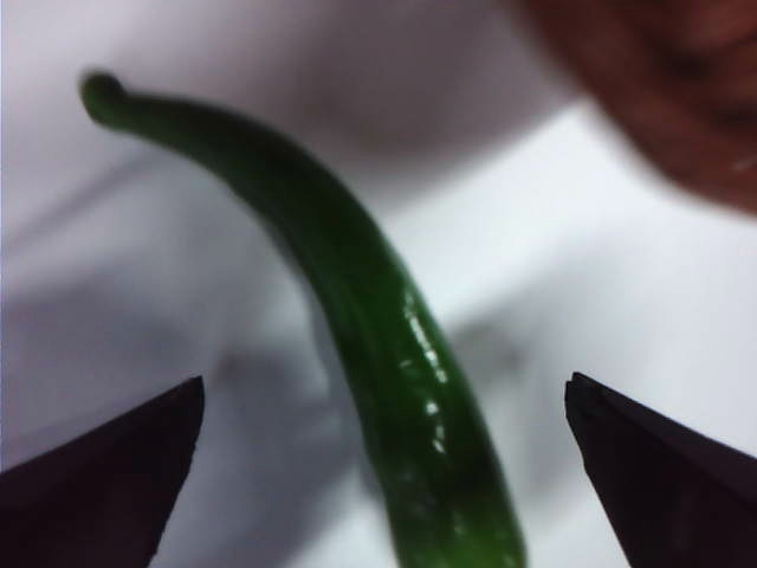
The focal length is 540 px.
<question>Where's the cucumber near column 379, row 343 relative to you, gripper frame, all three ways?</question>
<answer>2 millimeters to the left; 18 millimeters up; 8 millimeters back.</answer>
